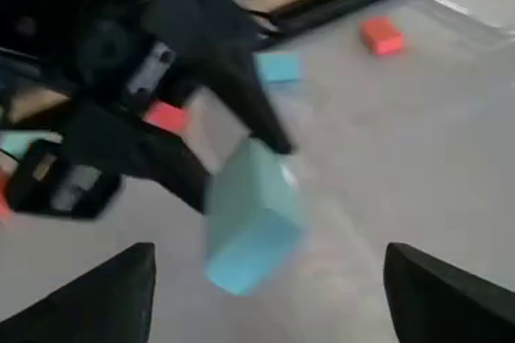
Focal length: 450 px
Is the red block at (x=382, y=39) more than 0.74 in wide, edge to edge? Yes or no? yes
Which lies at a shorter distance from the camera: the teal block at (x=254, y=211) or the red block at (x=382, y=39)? That would be the teal block.
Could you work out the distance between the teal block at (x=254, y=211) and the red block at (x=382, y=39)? Straight line: 428 mm.
